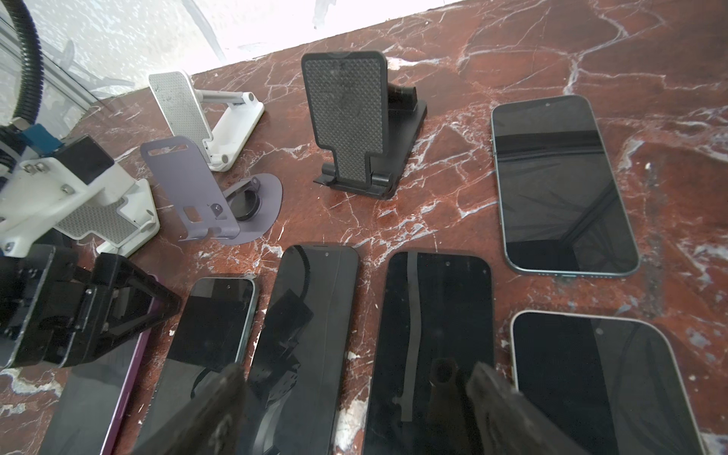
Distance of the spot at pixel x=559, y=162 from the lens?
about 7.6 in
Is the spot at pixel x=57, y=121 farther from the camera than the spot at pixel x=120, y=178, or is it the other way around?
the spot at pixel x=57, y=121
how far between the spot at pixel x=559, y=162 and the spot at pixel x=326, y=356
about 8.6 in
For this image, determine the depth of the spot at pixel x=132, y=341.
about 9.0 in
